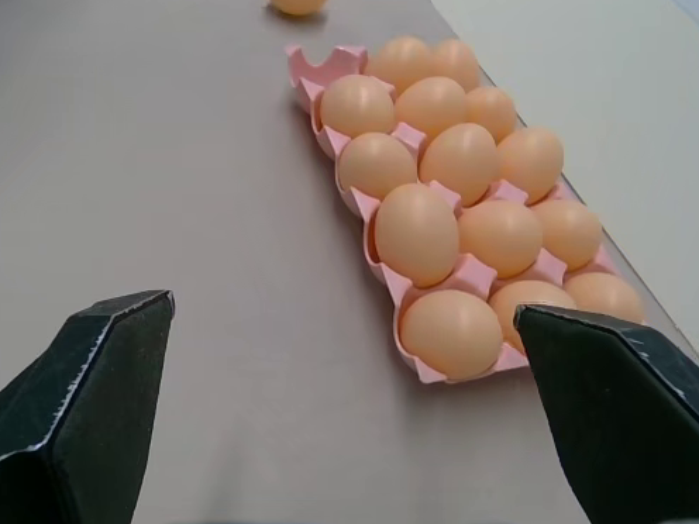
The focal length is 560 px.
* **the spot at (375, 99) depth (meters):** 0.312
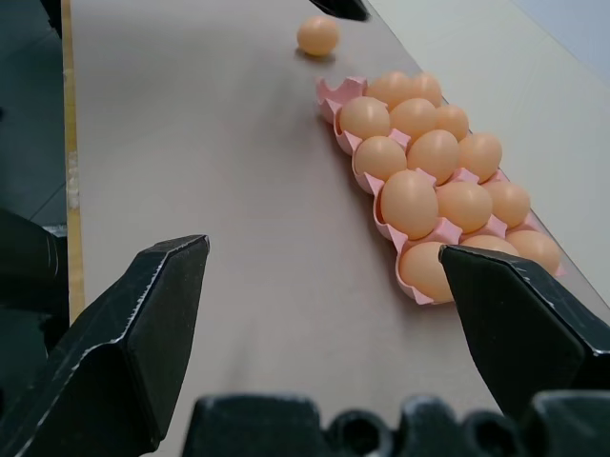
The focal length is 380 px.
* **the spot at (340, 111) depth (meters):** 0.326
